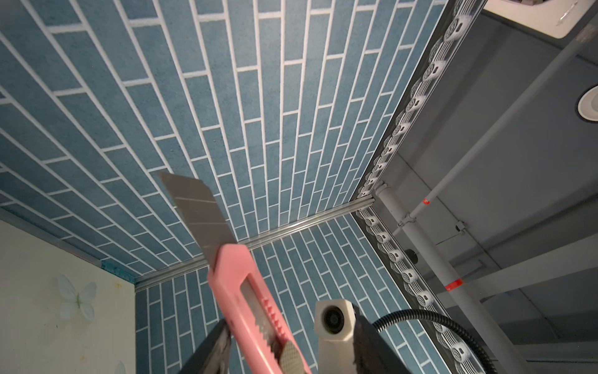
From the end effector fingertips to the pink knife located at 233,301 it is 2.8 cm.
